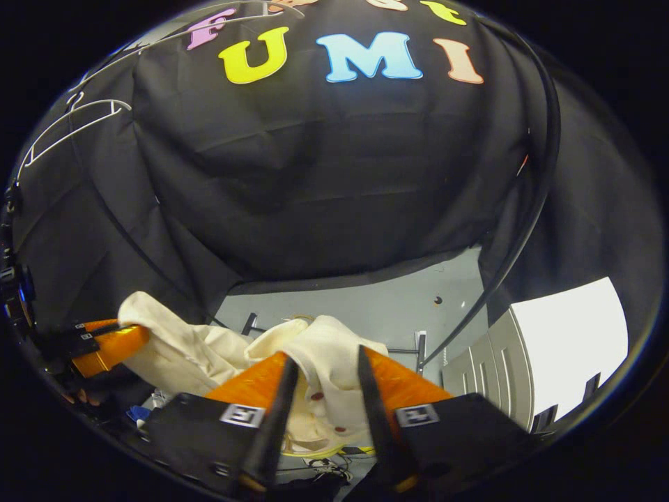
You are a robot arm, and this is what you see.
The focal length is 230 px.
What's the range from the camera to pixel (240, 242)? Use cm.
105.3
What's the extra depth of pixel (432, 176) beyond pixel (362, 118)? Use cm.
17.7
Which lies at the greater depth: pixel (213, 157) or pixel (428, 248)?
pixel (428, 248)
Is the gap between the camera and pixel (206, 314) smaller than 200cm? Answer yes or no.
Yes.
